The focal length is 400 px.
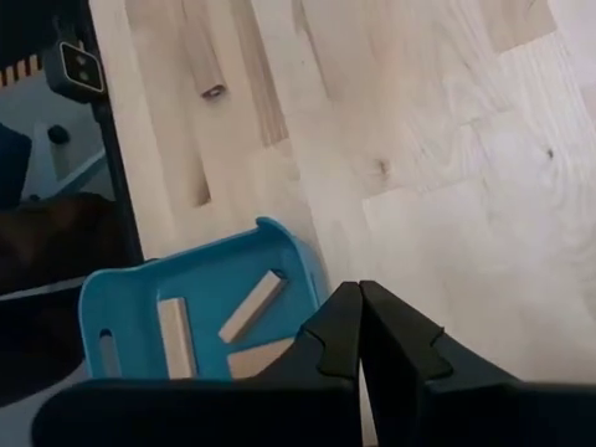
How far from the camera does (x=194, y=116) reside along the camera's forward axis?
41.2cm

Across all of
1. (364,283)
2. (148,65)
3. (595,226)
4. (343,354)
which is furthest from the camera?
(148,65)

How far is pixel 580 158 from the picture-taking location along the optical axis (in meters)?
0.290

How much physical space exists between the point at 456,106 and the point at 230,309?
0.270 meters

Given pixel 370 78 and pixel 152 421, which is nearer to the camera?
pixel 152 421

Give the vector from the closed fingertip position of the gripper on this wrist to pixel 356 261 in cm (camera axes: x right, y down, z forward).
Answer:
(3.4, 1.3, 23.8)

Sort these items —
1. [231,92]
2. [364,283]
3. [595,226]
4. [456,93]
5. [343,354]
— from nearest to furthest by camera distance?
1. [343,354]
2. [364,283]
3. [595,226]
4. [456,93]
5. [231,92]

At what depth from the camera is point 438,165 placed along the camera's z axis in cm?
32.6

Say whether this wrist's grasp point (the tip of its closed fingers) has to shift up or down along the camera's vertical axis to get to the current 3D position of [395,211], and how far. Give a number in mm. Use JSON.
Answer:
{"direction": "up", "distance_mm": 29}

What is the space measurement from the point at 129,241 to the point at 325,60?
271mm

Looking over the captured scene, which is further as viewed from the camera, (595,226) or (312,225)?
(312,225)

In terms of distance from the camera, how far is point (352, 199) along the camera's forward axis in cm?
35.0

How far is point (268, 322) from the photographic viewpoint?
36.6cm

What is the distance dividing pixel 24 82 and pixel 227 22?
67.33 inches

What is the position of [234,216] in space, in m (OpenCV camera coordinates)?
(-0.060, -0.006, 0.390)

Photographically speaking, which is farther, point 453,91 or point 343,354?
point 453,91

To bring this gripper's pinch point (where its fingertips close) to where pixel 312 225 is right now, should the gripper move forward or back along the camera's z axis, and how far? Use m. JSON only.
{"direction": "forward", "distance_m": 0.254}

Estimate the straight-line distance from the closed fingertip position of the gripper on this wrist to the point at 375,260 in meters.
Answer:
0.238

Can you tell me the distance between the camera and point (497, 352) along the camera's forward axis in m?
0.303

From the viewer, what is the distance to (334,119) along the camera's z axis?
1.181 feet

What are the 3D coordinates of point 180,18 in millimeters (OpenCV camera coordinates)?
(-121, -213, 424)

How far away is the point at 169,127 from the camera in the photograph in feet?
1.382

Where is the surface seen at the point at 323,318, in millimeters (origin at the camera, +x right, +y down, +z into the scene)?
(5, 19, 79)

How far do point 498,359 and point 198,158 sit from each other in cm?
32.5

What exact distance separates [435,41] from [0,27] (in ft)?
6.905

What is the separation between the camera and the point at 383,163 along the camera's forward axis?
34.3 cm

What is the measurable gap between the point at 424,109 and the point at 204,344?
29.3 cm
